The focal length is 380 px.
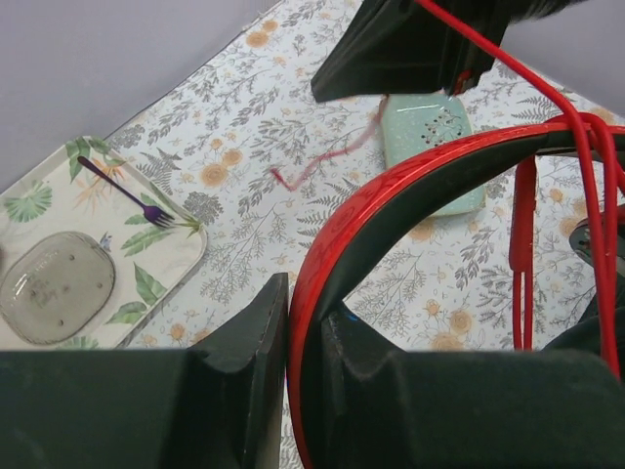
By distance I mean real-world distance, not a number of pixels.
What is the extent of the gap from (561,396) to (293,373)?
0.08 m

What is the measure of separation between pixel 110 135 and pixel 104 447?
717 millimetres

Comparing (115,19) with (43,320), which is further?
(115,19)

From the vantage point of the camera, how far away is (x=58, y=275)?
52.3 cm

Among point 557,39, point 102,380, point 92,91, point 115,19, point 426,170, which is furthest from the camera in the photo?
point 557,39

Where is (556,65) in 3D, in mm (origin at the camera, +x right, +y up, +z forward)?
(439, 301, 661)

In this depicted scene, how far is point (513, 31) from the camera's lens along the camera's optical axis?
0.67 m

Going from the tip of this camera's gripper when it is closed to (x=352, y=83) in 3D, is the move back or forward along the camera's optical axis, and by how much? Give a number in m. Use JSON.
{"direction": "forward", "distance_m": 0.092}

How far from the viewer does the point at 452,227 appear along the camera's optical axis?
545 mm

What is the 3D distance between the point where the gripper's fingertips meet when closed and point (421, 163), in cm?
6.7

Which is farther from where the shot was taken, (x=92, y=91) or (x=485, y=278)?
(x=92, y=91)

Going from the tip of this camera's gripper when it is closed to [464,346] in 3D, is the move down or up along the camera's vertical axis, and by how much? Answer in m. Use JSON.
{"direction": "down", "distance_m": 0.119}

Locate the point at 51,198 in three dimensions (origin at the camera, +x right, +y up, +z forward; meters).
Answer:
(-0.385, 0.060, 0.576)

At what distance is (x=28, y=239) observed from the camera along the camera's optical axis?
549 millimetres

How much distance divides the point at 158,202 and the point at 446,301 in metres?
0.43

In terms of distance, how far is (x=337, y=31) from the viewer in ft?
2.29

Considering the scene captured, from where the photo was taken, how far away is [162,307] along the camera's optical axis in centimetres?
51.4

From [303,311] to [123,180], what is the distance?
0.57m

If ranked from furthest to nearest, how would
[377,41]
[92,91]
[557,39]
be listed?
1. [557,39]
2. [92,91]
3. [377,41]

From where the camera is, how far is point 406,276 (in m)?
0.52

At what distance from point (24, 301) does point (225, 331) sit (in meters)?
0.55

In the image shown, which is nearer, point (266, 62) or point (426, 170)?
point (426, 170)

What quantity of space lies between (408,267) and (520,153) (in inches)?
16.85

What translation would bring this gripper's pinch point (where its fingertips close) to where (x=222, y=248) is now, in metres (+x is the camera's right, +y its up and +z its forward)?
(-0.116, 0.003, 0.393)

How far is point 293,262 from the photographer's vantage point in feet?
1.75

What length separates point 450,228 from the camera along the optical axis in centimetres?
54.5

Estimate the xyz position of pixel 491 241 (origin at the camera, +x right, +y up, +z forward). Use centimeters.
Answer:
(26.2, -0.5, 53.5)
